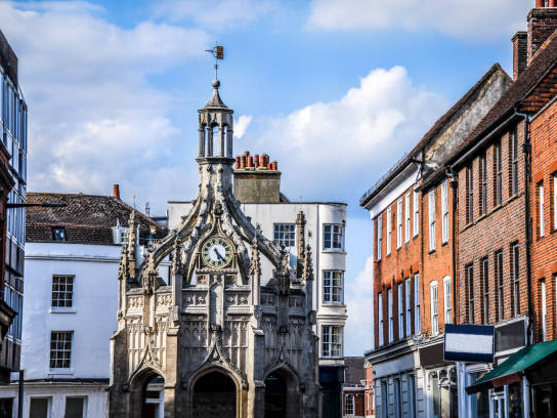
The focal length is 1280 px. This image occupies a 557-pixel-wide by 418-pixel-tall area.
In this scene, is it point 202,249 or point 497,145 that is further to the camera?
point 202,249

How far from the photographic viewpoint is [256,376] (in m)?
49.9

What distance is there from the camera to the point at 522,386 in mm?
31818

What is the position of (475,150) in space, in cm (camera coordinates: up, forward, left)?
(170, 3704, -570)

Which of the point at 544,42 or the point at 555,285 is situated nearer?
the point at 555,285

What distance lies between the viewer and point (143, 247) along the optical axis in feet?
201

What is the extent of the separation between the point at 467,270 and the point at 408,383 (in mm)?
10302

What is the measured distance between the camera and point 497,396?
34.9 m

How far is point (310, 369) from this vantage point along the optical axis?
51927mm

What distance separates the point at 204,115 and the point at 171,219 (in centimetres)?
2340

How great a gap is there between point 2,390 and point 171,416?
13.7 m

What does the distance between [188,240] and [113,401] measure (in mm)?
7074

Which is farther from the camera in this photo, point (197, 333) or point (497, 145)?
point (197, 333)

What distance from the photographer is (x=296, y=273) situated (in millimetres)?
53902

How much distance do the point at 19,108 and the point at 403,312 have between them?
16794 mm

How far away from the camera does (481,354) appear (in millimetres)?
30408

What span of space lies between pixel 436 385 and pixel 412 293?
4.70 meters

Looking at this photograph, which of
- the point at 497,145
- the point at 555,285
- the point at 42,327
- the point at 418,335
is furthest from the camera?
the point at 42,327

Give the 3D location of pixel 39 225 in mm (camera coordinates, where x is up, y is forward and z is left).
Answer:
(-903, 68688, 12771)

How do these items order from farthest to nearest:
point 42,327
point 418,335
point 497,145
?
point 42,327 → point 418,335 → point 497,145

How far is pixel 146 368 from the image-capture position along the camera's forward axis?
50.5 meters

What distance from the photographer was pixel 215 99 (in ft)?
178

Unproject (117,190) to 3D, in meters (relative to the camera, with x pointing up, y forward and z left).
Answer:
(1.16, 78.72, 9.88)
